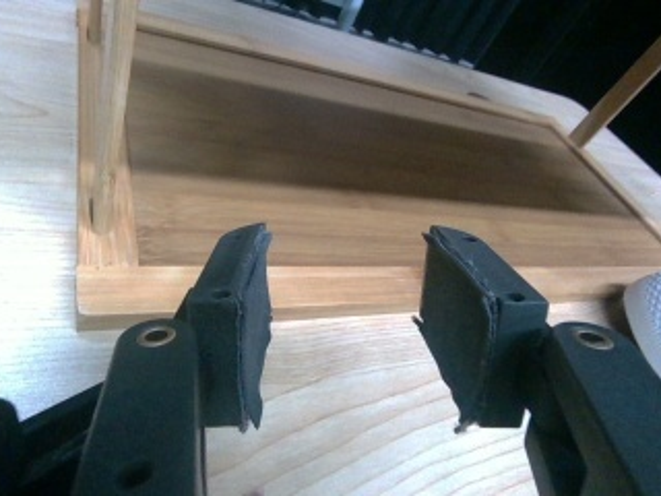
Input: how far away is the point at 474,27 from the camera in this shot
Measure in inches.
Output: ~87.6 in
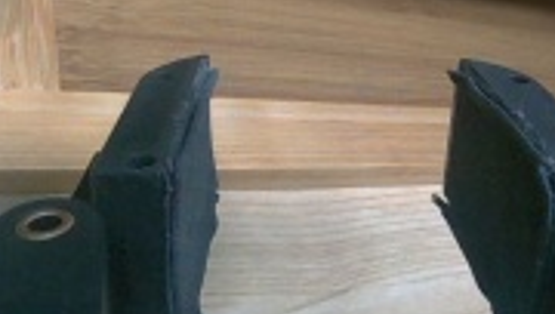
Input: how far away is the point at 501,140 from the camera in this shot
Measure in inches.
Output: ~3.5 in
